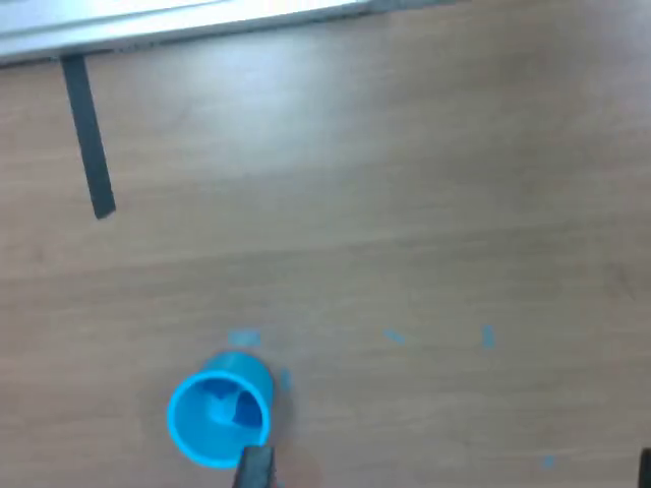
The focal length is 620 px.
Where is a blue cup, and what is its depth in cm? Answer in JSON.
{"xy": [220, 409], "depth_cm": 66.8}
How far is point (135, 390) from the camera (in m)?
0.680
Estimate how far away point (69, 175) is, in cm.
63.4
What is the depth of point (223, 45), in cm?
59.3
